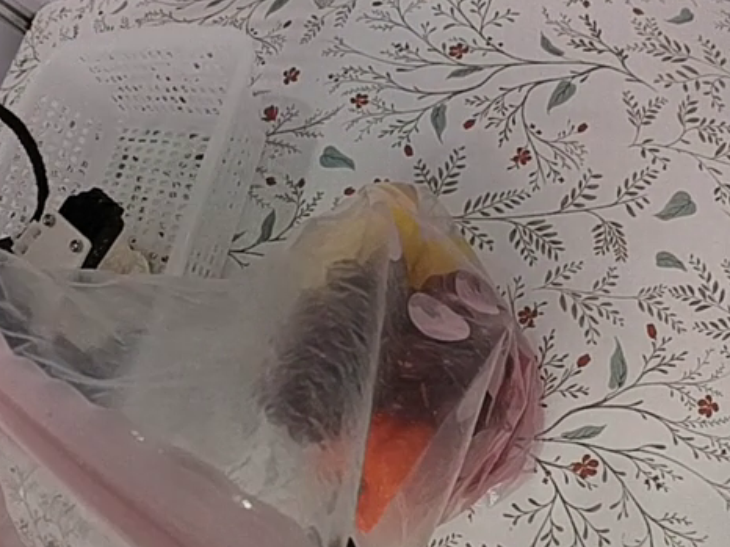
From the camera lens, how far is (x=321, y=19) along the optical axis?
44.9 centimetres

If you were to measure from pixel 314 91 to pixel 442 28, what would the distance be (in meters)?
0.121

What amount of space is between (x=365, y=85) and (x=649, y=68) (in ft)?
0.747

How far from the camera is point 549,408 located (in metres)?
0.324

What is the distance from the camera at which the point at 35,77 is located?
43.9 cm

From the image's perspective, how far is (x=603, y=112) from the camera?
0.354m

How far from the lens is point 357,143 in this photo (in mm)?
408

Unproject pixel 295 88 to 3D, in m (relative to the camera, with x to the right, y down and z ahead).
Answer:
(-0.058, -0.160, 0.440)

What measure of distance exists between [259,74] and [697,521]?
49.4 centimetres

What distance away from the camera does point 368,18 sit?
434 mm

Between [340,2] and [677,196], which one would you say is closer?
[677,196]

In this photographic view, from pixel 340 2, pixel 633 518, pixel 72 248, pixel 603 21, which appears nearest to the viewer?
pixel 72 248

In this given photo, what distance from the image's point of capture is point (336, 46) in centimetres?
43.8

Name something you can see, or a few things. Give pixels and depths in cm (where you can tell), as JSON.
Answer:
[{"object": "basket", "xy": [144, 113], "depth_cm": 48.8}, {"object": "dark grapes", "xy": [315, 348]}, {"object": "orange fruit", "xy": [386, 466]}, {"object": "bag", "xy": [174, 380]}, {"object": "zipper strip", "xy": [49, 442]}]

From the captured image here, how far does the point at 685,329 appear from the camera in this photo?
0.307m

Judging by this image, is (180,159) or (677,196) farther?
(180,159)

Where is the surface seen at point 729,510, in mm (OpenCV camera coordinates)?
(241, 150, 270)

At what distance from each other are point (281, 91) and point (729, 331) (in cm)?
39.7
